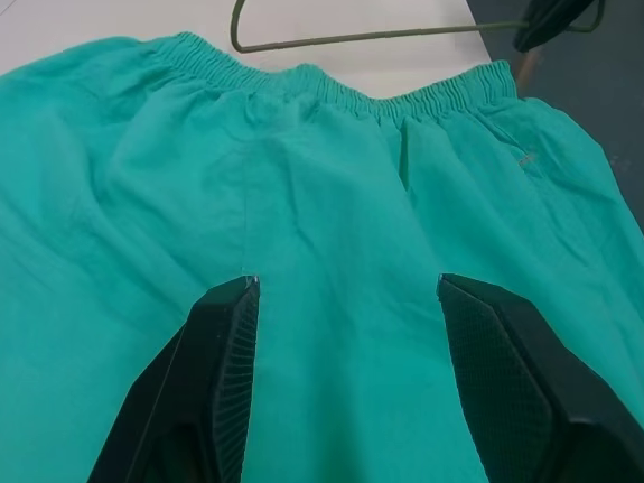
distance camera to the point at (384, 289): 6.8 inches.
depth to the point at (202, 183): 7.9 inches.
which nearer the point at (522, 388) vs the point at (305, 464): The point at (522, 388).
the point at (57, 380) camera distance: 6.0 inches.
